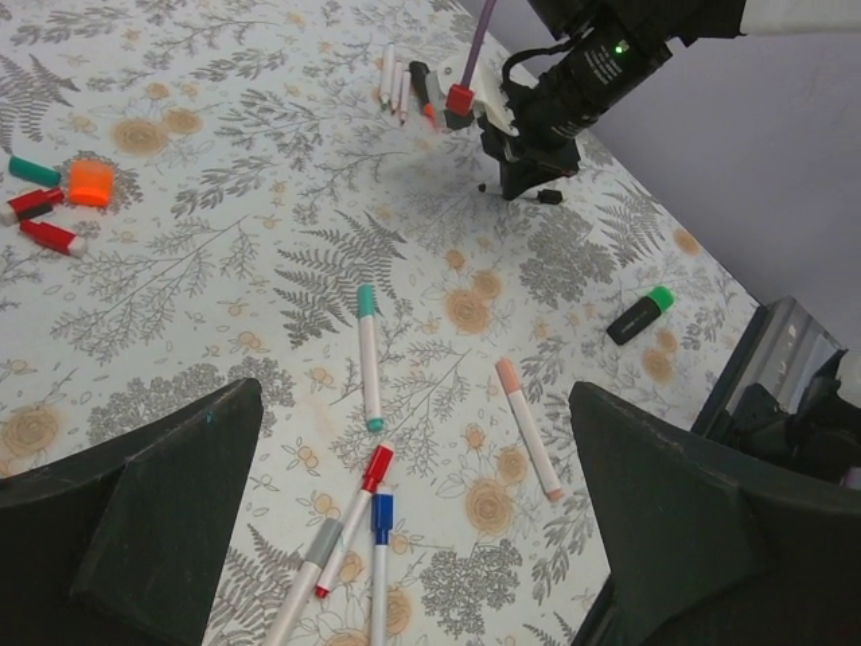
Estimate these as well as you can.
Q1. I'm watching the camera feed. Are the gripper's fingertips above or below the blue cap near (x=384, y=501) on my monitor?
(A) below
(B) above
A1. B

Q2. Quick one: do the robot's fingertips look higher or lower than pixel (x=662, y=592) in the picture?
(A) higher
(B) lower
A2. A

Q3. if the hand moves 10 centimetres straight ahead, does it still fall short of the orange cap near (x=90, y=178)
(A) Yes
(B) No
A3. A

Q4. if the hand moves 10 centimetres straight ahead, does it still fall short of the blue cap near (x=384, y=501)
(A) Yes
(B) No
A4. B

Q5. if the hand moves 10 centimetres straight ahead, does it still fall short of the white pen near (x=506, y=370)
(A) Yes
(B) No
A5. A

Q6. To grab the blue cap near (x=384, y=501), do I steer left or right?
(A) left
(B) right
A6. A

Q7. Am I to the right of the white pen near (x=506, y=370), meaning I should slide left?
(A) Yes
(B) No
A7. B

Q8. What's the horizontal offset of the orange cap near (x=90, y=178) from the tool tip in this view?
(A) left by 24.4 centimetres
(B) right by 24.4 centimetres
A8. A

